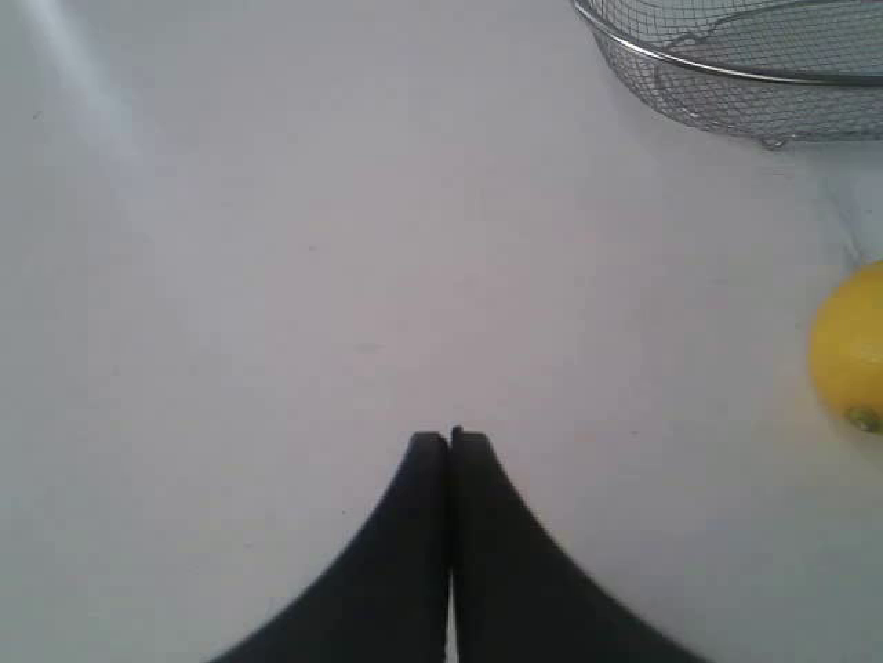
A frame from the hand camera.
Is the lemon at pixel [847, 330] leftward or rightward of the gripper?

For the lemon at pixel [847, 330], it's right.

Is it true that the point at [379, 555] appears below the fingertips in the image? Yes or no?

Yes.

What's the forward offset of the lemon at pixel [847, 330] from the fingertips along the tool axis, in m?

0.090 m ahead.

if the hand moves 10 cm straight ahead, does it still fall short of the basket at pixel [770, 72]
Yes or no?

Yes

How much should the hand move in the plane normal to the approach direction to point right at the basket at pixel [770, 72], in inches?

Shift 4.9 in to the right and 2.4 in up.

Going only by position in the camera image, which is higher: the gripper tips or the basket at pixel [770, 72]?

In the camera image, the basket at pixel [770, 72] appears higher than the gripper tips.

